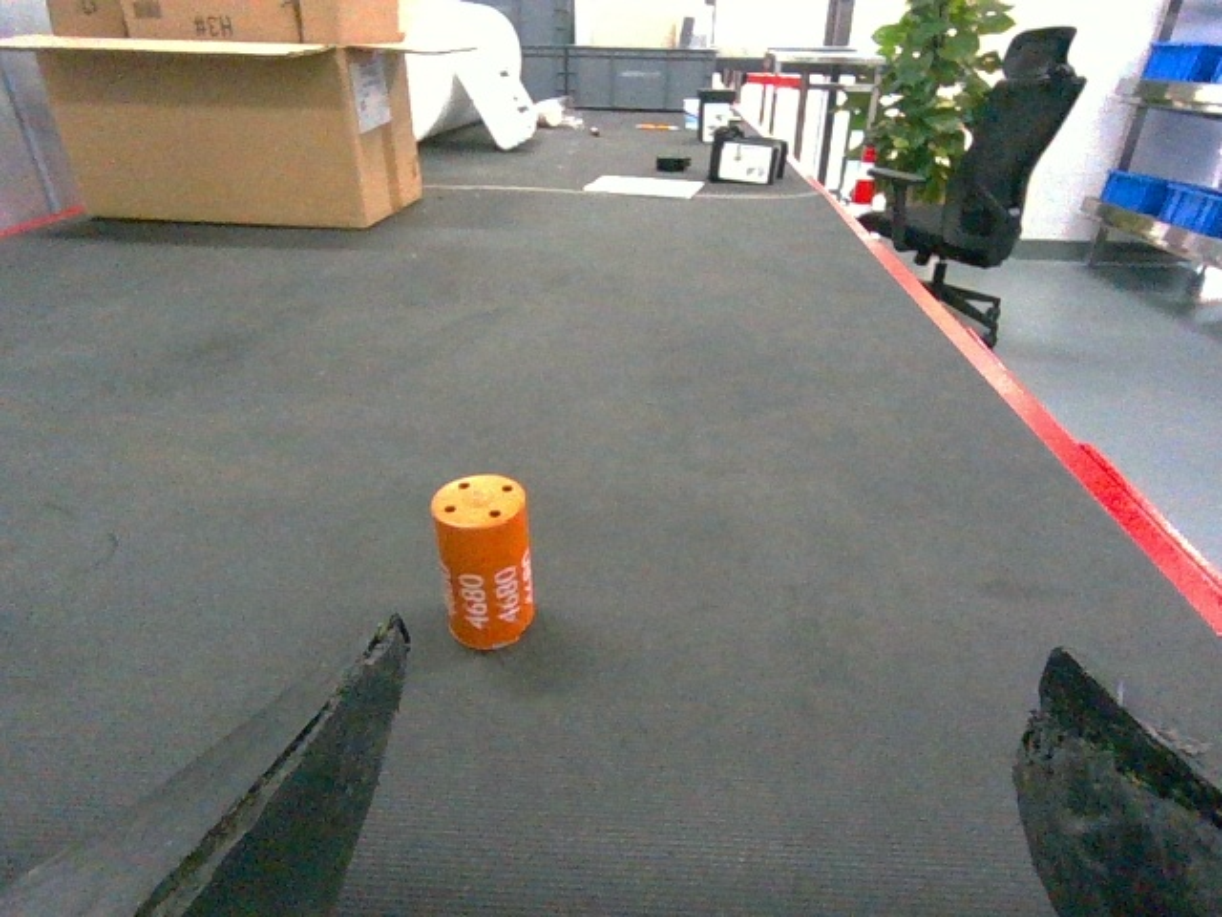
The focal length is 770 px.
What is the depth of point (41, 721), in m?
0.35
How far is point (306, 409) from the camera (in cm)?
63.9
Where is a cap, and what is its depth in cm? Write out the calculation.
Pixel: (480, 501)
Edges: (434, 502), (524, 502)
Apparent span = 524 - 434 = 90 px
Physical span ≈ 4.3 cm
Depth = focal length * physical span / apparent span = 770 * 4.3 / 90 = 36.8 cm
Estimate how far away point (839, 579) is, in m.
0.46
